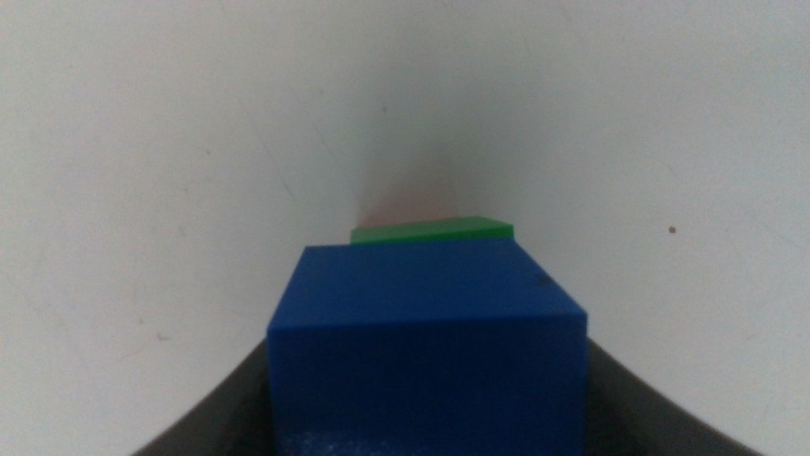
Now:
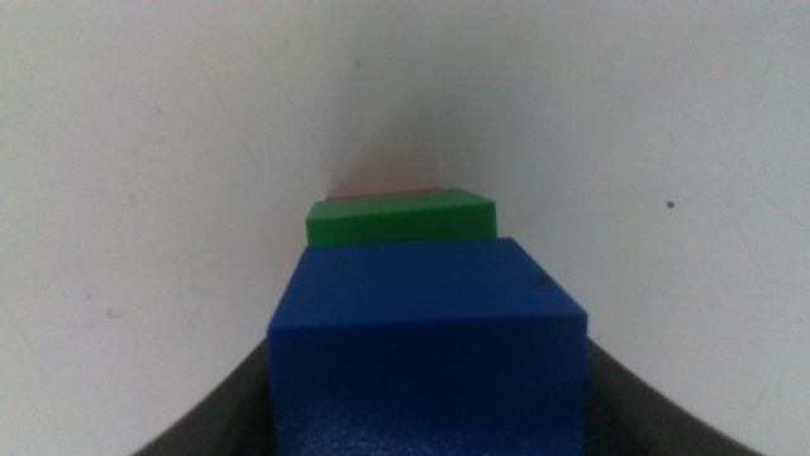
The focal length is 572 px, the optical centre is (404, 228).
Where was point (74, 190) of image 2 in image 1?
[130, 224]
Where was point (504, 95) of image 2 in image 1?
[516, 133]
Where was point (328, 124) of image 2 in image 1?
[358, 161]
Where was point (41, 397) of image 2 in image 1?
[93, 416]
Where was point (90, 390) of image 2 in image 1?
[139, 409]
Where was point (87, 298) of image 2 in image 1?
[140, 322]
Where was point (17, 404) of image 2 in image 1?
[71, 423]
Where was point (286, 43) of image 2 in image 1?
[321, 91]
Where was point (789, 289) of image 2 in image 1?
[787, 307]
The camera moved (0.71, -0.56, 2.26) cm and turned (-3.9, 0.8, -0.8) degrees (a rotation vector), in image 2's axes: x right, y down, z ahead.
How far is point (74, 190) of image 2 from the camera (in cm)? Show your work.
In image 1: (130, 224)
Lens distortion: small
Corrected for the turn = (130, 224) rotated by (3.9, -0.8, 0.8) degrees = (120, 181)
Disparity in x = 120 − 74 = 46 px
Pixels from centre = 120 − 404 = -284 px
Depth = (focal length × move right − pixels from centre × move ahead) / disparity = (572 × 0.71 − (-284) × 2.26) / 46 = (406.12 − (-641.84)) / 46 = 1047.96 / 46 = 22.8 cm
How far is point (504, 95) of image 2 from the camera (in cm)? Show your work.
In image 1: (516, 133)
Lens distortion: small
Corrected for the turn = (516, 133) rotated by (3.9, -0.8, 0.8) degrees = (511, 94)
Disparity in x = 511 − 504 = 7 px, too small to triangulate
Estimated depth ≈ 24.0 cm
